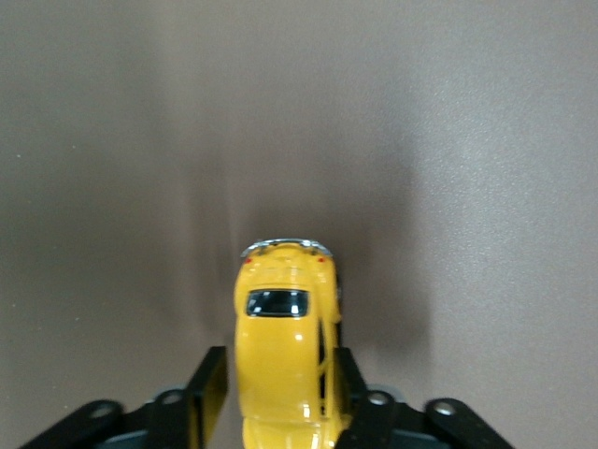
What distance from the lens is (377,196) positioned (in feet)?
0.53

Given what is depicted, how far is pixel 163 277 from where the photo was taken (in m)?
0.19

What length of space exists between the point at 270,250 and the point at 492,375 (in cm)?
11.4

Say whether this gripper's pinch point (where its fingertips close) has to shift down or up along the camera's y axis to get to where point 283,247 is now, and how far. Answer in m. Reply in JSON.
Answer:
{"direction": "up", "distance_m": 0.054}

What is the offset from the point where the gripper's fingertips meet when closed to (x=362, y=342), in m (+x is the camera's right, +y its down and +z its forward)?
(0.039, -0.009, 0.006)

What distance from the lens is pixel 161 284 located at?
7.40 inches

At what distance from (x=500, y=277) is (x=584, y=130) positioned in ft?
0.22

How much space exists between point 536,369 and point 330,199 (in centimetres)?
11.7

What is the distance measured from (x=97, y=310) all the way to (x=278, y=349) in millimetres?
122

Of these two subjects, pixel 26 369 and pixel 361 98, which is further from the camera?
pixel 26 369

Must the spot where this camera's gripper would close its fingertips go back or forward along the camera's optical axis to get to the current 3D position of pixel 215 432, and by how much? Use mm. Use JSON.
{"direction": "forward", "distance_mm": 27}

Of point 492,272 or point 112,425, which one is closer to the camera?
point 112,425

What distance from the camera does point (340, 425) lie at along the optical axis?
143 millimetres

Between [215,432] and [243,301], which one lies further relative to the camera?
[215,432]

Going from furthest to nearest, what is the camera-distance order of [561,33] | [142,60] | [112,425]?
1. [142,60]
2. [561,33]
3. [112,425]

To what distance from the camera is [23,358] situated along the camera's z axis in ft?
0.70

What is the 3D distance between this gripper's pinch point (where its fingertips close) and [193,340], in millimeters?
52

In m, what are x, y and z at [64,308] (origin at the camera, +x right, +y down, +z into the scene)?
(-0.134, 0.045, 0.202)

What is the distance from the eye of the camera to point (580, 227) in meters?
0.15

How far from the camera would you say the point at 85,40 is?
0.18 meters

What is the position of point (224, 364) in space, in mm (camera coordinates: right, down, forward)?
(-33, 58, 156)

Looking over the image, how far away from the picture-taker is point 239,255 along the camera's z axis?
0.18m

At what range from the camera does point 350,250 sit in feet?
0.54

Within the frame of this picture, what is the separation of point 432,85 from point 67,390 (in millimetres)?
252

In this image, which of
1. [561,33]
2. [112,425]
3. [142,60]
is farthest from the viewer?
[142,60]

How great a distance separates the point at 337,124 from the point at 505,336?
118mm

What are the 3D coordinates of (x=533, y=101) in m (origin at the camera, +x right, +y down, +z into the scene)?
(0.093, -0.051, 0.144)
